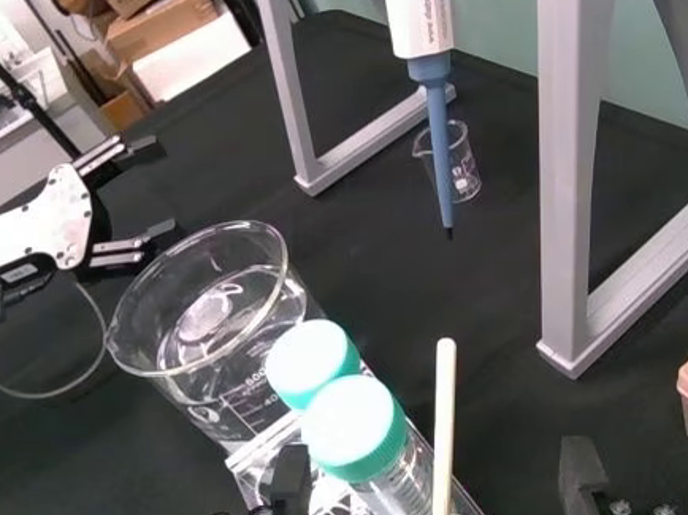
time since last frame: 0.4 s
Query: Which one's nearer, the spot at (232, 86) or the point located at (443, 461)?
Result: The point located at (443, 461).
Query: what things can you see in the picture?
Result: there are two glass beakers, two containers with teal lids, a pale stick, a blue and white pipette-like tool, grey metal frames, a robot arm and some cardboard boxes.
Query: How distant is the spot at (113, 452) from the point located at (443, 461)?
Result: About 30.4 centimetres.
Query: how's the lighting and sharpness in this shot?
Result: it's brightly lit and fairly clear, though a bit soft and grainy.
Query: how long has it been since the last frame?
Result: it's been 0.4 s since the last frame.
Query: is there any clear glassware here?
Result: yes, there is
